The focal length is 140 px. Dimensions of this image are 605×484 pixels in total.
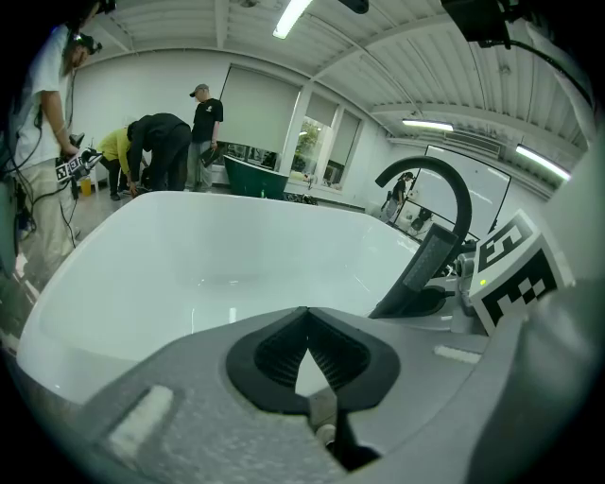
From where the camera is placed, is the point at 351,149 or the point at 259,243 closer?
the point at 259,243

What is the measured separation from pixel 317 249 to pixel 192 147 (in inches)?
85.07

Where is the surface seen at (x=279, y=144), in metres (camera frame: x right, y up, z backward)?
(-0.565, 2.127, -2.788)

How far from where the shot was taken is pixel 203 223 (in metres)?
0.575

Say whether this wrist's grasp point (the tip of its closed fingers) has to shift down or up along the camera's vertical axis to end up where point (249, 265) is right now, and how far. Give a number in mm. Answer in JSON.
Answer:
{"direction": "down", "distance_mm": 82}

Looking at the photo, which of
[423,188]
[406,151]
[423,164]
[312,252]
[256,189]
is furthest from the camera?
[406,151]

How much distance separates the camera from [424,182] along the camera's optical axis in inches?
61.30

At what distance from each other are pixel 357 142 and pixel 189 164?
3.888 meters

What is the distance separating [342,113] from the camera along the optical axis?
9.089 ft

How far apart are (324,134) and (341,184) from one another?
4.810 ft

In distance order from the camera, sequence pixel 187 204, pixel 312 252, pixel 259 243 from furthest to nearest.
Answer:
pixel 312 252
pixel 259 243
pixel 187 204

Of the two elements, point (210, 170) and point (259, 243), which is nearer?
point (259, 243)

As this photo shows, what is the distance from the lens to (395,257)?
883 millimetres

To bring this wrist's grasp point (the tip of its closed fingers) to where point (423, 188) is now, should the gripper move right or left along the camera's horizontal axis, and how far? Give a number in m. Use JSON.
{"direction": "right", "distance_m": 1.631}

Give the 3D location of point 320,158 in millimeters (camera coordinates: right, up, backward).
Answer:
(408, 2110, -3369)

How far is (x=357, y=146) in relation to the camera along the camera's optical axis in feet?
11.208

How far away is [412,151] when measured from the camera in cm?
326.7

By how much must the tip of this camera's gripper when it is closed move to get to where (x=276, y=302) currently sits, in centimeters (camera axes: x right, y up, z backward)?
(-15.6, -27.2, -59.2)

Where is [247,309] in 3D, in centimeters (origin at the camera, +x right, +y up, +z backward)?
(-27.6, -33.2, -61.9)

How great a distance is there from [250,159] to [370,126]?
3.339 m

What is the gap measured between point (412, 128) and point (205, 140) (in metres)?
4.790

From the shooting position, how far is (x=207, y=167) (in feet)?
5.592

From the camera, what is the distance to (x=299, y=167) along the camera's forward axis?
3.333 meters

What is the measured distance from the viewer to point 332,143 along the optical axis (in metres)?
3.133

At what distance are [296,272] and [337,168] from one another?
3747mm

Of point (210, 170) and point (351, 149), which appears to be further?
point (351, 149)

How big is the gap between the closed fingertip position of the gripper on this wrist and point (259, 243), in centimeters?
67.6
